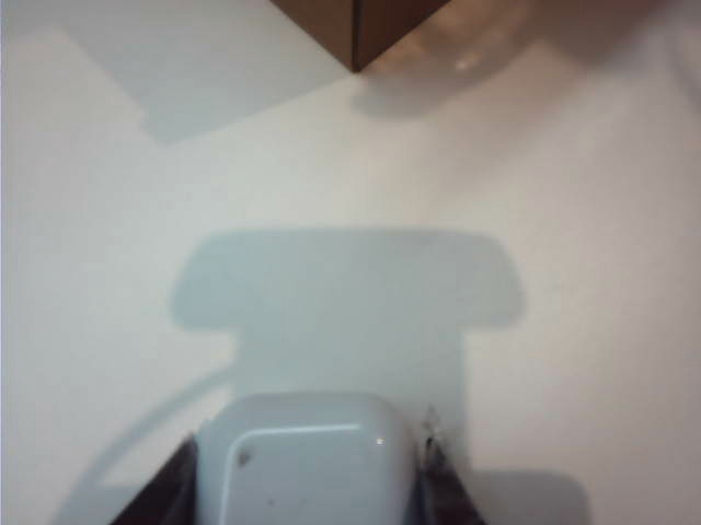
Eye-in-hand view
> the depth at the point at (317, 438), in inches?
3.6
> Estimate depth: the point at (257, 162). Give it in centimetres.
13.2
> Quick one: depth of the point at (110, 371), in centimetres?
11.4
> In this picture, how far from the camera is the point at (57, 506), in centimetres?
10.5
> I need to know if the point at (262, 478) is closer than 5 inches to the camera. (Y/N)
Y.
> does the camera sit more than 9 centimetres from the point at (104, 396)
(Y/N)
Y.
